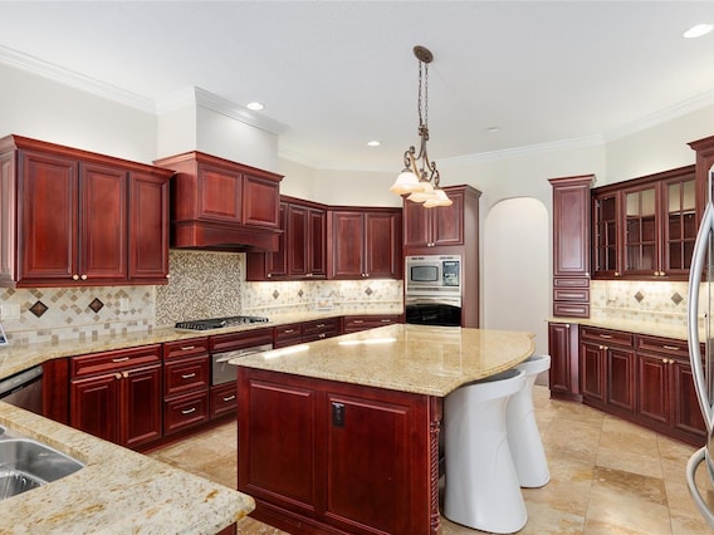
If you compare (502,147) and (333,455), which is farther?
(502,147)

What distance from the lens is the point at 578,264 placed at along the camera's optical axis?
197 inches

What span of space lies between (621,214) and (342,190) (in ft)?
11.7

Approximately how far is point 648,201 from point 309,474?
418cm

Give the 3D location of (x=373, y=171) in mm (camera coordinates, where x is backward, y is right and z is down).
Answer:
(-6671, 254, -1462)

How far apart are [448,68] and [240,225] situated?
2.30 m

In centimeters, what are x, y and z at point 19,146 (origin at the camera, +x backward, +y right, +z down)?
(-289, -226, -81)

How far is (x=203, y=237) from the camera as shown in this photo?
3842 millimetres

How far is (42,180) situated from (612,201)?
527 centimetres

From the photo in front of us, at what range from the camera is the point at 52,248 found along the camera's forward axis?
306 centimetres

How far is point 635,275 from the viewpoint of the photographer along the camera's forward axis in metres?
4.49

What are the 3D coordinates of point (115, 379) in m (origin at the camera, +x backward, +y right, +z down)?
(-3.20, -1.79, 0.83)

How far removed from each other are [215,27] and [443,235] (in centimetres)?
369

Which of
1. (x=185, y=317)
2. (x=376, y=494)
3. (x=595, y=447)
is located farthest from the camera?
(x=185, y=317)

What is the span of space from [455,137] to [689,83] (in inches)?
87.4

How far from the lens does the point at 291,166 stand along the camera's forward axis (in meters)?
5.90

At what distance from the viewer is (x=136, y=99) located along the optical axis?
12.9ft

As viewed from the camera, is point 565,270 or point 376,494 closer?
point 376,494

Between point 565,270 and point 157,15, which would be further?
point 565,270

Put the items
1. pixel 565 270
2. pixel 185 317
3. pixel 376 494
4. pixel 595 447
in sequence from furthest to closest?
pixel 565 270 > pixel 185 317 > pixel 595 447 > pixel 376 494

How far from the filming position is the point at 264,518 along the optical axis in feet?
8.03

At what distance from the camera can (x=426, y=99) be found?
13.5 feet

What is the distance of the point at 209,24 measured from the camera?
2856 millimetres
